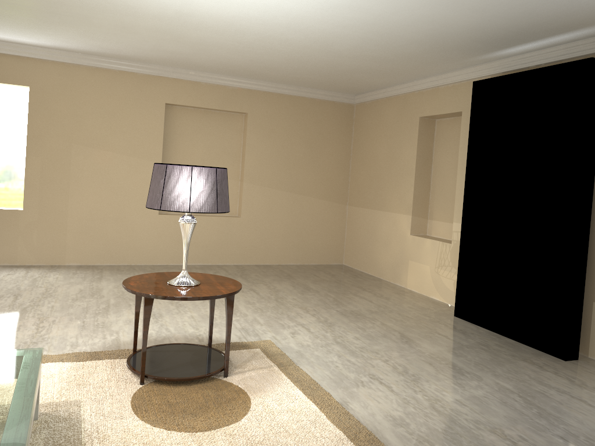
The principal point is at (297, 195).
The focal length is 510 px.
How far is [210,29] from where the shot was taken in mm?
4380

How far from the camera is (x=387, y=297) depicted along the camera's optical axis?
17.5 feet

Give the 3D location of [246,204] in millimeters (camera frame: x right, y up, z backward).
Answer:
(-653, -119, -6604)

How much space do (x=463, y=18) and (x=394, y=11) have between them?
50 centimetres

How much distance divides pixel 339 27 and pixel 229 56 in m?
1.65

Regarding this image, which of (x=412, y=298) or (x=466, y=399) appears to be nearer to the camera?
(x=466, y=399)

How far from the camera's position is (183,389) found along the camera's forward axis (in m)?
2.69

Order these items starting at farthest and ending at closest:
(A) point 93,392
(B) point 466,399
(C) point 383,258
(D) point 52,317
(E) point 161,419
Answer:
1. (C) point 383,258
2. (D) point 52,317
3. (B) point 466,399
4. (A) point 93,392
5. (E) point 161,419

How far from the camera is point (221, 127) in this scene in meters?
6.56

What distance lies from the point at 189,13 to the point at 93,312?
2445mm

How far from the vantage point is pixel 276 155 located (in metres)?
6.72

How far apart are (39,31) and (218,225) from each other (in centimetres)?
290

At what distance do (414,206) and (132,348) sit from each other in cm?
358

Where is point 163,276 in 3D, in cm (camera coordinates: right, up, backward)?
(-81, -49, -312)

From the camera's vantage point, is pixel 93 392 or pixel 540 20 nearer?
pixel 93 392

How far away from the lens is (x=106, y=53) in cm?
559

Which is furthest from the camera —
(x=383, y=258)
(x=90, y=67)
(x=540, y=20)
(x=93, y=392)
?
(x=383, y=258)

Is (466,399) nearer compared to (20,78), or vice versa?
(466,399)

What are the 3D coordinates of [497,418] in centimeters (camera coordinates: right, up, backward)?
(103, -115, -264)

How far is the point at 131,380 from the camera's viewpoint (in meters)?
2.76

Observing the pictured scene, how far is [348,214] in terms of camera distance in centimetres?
716

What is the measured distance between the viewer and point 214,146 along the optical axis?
6.54m

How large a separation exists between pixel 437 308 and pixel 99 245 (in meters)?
3.80
